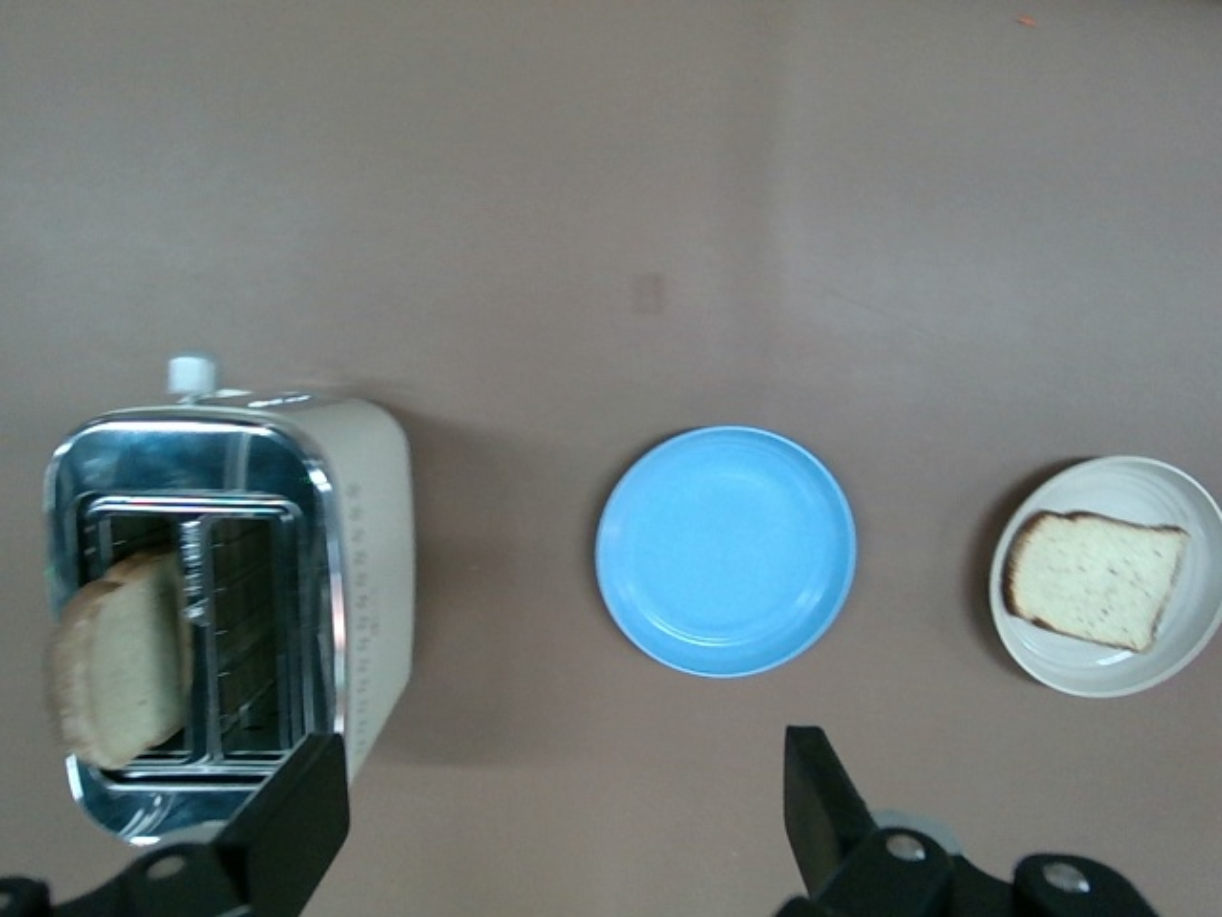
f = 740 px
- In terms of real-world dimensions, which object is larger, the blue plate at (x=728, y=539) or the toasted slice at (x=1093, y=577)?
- The blue plate.
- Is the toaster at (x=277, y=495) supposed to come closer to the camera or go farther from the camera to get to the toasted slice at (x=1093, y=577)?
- Farther.
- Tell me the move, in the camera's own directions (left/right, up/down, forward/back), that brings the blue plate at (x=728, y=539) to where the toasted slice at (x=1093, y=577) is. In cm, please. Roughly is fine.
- 29 cm right, 3 cm down, 1 cm forward.
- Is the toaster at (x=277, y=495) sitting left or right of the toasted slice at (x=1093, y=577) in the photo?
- Left.
